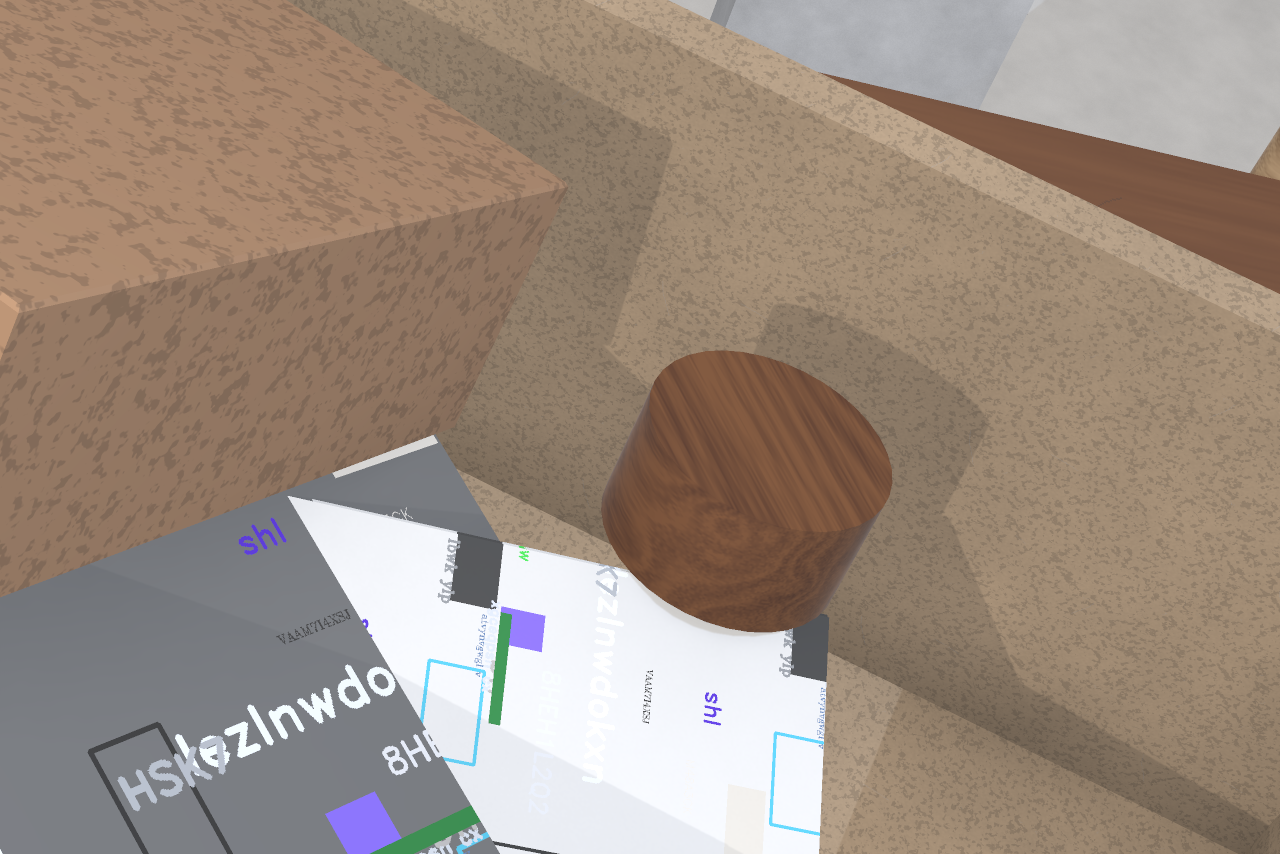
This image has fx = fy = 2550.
Operator: How wide do my fingers need to spread to hold the cylinder? Give it in mm. A rough figure will do. Answer in JSON.
Robot: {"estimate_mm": 52}
